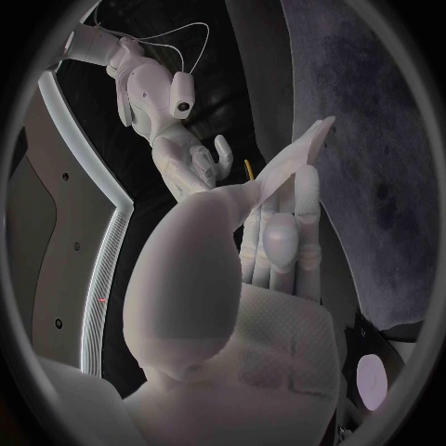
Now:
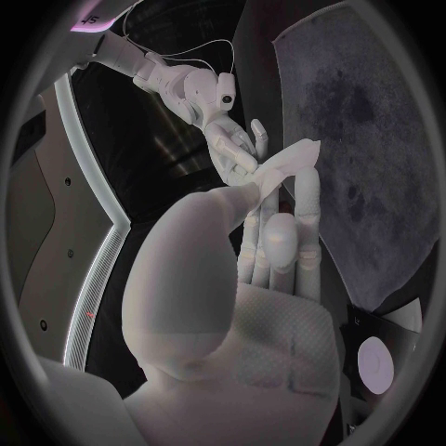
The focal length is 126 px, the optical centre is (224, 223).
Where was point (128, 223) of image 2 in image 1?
[131, 203]
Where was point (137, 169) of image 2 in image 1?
[135, 148]
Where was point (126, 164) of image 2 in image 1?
[123, 145]
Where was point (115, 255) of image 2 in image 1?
[121, 237]
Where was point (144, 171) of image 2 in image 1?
[142, 148]
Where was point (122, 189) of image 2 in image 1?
[121, 170]
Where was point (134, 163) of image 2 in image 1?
[130, 143]
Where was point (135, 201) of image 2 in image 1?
[135, 180]
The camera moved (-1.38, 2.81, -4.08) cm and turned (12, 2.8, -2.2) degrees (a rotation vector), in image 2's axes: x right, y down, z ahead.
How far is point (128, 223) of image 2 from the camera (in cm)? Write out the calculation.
Same point in image 1: (131, 203)
Lens distortion: too large to triangulate
Depth by eye ≈ 134.8 cm
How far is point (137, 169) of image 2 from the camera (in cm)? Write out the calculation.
Same point in image 1: (135, 148)
Lens distortion: too large to triangulate
Depth by eye ≈ 104.1 cm
